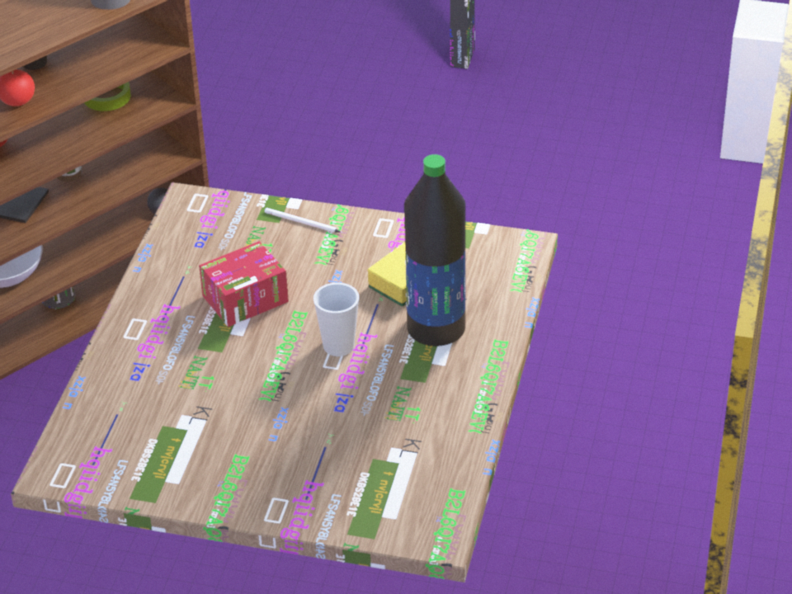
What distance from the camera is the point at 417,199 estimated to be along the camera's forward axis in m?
2.816

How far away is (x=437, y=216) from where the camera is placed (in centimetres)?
281.1

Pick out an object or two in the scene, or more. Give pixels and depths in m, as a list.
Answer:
- pen (302, 220): 3.184 m
- cup (337, 317): 2.893 m

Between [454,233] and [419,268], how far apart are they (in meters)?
0.079

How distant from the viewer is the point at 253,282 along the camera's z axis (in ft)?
9.799

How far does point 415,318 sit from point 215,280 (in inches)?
12.06

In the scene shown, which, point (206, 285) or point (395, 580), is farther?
point (395, 580)

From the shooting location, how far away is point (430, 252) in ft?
9.342

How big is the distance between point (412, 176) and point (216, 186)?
44.8 centimetres

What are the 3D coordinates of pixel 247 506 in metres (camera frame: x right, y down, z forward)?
(-0.202, 0.286, 2.734)

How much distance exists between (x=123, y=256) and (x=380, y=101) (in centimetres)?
91.5

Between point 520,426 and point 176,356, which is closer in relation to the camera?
point 176,356

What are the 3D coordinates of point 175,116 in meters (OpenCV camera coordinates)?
(-0.447, -0.365, 4.060)

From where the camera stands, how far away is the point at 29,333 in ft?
13.769

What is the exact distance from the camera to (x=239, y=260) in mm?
3026

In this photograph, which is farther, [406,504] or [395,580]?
[395,580]

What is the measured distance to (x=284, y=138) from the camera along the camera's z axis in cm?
470.5

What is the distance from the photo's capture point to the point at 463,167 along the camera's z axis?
4.605m
